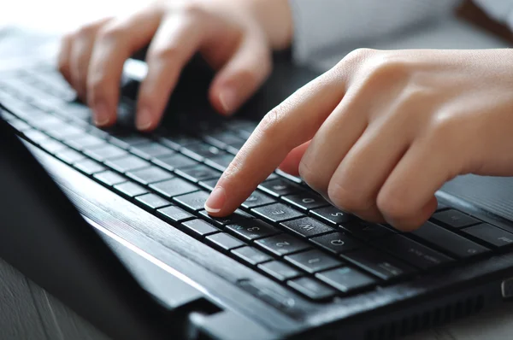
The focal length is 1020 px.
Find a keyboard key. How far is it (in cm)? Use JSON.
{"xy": [448, 241], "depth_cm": 44.2}
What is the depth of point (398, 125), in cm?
44.2
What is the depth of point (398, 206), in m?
0.432
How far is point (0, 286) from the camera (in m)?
0.452
